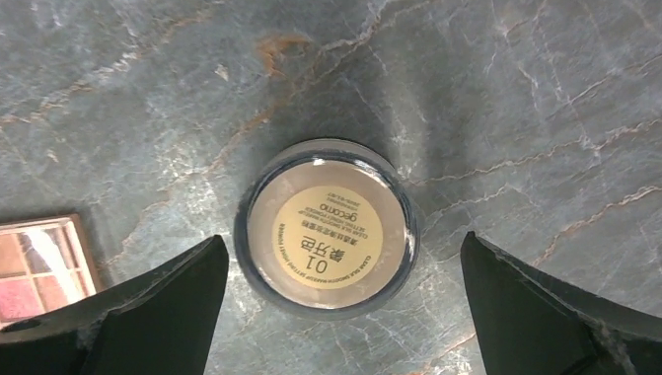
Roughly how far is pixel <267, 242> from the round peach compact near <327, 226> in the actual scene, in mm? 21mm
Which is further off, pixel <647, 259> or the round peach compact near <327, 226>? Pixel <647, 259>
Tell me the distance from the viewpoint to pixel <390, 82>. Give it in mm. 154mm
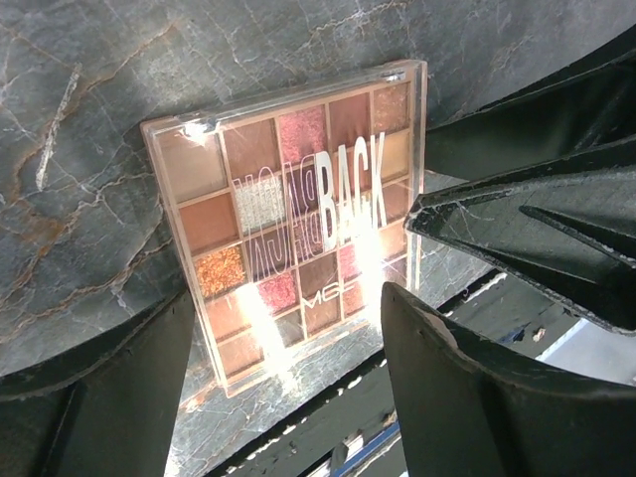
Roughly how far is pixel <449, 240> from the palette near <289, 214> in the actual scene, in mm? 57mm
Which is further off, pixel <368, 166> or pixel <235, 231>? Pixel <368, 166>
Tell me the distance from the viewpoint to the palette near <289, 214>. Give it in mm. 155mm
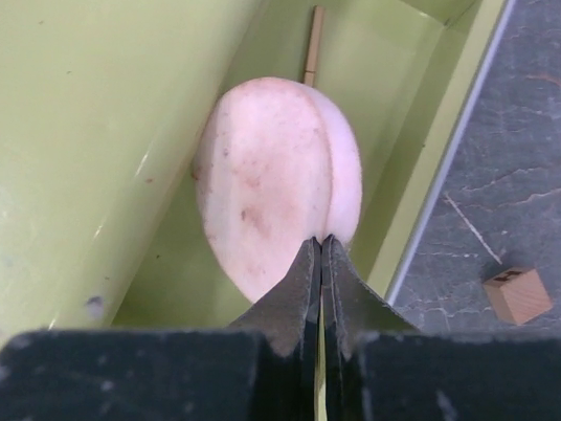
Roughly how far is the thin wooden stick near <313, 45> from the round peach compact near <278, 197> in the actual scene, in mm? 138mm
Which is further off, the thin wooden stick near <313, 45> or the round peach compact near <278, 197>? The thin wooden stick
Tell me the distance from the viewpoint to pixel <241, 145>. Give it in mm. 167mm
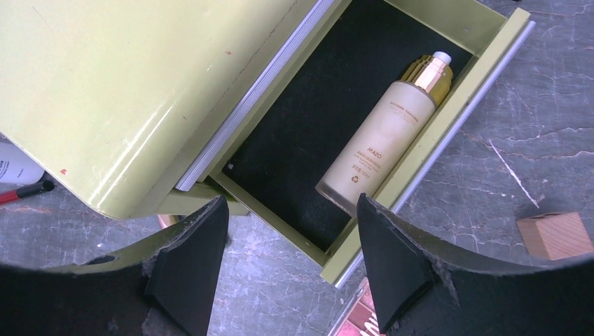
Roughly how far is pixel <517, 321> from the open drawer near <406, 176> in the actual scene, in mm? 175mm
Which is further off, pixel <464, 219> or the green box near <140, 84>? Pixel <464, 219>
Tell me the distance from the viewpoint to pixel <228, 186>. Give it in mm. 253mm
